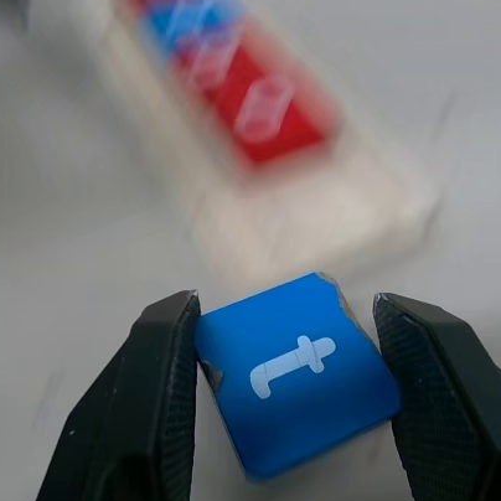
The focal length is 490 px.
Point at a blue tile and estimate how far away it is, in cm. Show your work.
Pixel: (308, 382)
Edges: (255, 295), (330, 446)
Apparent span = √((330 - 255)² + (446 - 295)²) = 169 px
Actual span ≈ 3.2 cm
Depth = focal length × actual span / apparent span = 490 × 3.2 / 169 = 9.3 cm
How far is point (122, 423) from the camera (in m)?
0.064
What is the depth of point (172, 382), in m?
0.071
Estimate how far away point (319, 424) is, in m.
0.085
